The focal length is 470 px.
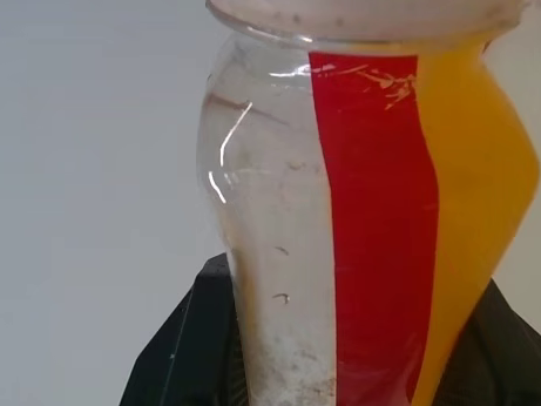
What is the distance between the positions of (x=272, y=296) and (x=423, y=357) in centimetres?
2.4

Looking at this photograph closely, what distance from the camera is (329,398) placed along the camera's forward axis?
0.07 m

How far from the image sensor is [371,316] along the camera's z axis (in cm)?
6.5

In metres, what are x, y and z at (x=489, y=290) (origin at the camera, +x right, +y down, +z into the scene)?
(0.033, 0.013, 0.068)

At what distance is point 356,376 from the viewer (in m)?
0.07

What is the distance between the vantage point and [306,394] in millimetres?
71

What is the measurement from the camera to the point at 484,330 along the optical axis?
62mm

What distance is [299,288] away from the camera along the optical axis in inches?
2.61

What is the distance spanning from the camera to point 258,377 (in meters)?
0.07

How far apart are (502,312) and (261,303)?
35mm

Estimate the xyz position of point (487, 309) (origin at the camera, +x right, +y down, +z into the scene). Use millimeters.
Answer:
(31, 15, 65)

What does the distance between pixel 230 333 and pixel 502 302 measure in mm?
40

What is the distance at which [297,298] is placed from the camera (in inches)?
2.62

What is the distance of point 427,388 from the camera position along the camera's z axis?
70 mm

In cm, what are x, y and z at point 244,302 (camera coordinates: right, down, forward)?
(-0.4, 1.5, 7.1)
